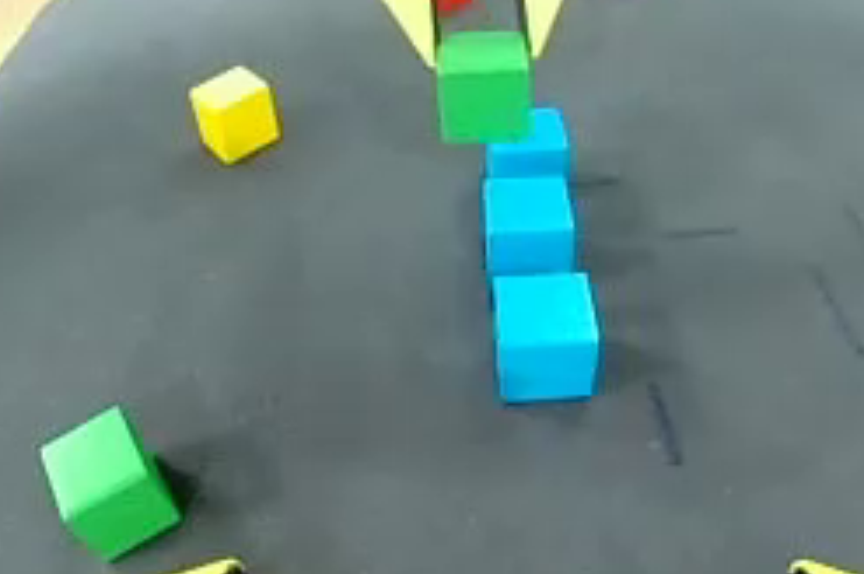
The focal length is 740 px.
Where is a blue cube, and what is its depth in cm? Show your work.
Pixel: (547, 320)
Edges: (547, 274), (547, 400)
Size in the image = 400 - 274 = 126 px
Actual size ≈ 4.0 cm
Distance = focal length * actual size / size in the image = 740 * 4.0 / 126 = 23.5 cm
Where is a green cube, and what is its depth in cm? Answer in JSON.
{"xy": [113, 498], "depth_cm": 18.0}
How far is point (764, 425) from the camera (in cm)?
23.7
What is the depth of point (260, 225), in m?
0.294
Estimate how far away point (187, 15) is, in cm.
43.4
